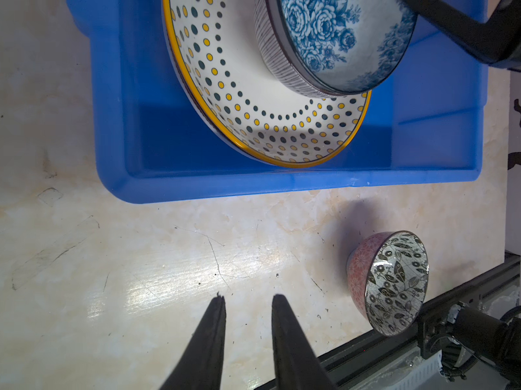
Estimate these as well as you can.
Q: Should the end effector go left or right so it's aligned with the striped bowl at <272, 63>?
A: right
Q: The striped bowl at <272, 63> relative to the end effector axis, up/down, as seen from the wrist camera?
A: 3.6 inches up
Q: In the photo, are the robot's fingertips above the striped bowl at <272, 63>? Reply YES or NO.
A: NO
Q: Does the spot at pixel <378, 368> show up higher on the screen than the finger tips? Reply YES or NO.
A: NO
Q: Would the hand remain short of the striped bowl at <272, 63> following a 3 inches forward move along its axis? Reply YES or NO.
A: YES
